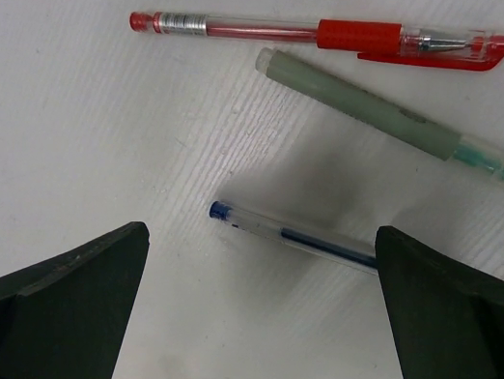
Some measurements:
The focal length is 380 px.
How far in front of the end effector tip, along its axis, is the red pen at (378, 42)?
0.043 metres.

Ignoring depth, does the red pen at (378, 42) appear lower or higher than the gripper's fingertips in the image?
Higher.

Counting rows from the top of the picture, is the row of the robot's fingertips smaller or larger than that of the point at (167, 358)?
Smaller.

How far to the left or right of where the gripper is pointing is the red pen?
Right by 0.043 metres.

